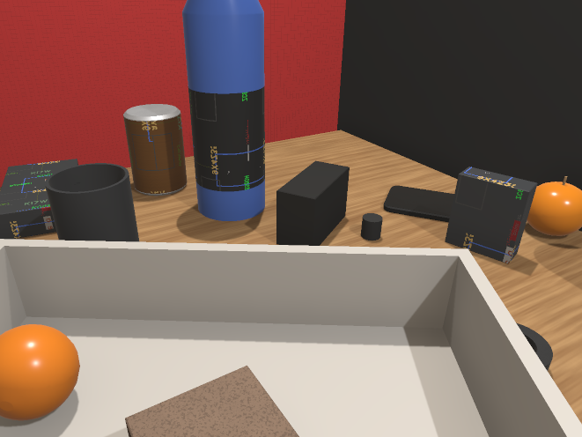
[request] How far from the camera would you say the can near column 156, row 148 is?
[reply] Approximately 58.8 centimeters.
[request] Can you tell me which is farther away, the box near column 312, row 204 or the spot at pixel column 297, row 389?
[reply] the box near column 312, row 204
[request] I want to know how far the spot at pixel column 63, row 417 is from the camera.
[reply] That's 30.2 centimeters.
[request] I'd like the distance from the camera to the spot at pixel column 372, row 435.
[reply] Estimated at 29.8 centimeters.
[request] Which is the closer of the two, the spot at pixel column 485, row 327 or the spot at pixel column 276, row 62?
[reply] That would be the spot at pixel column 485, row 327.
